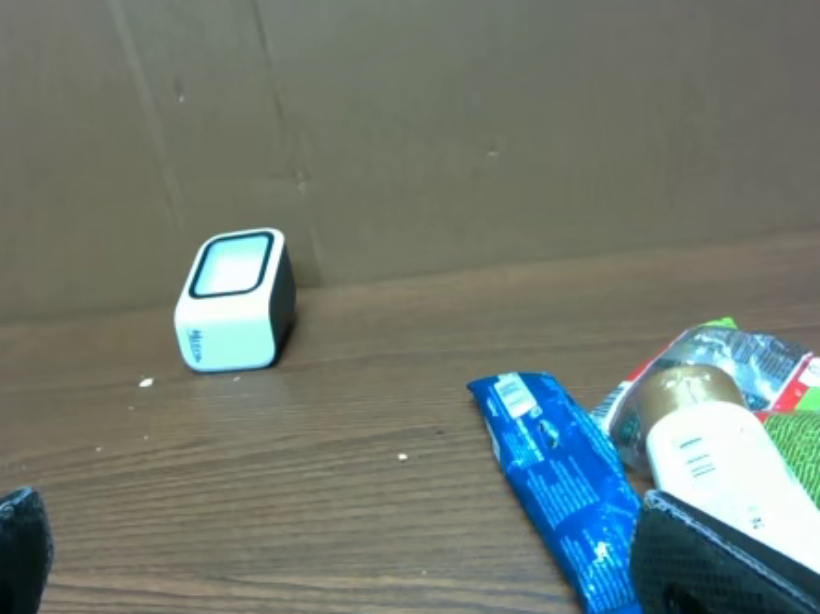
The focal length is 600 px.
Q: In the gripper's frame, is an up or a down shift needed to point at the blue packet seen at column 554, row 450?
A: down
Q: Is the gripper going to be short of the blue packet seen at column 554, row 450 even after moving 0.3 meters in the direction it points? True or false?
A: false
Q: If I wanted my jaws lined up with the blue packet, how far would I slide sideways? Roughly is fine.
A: right by 0.12 meters
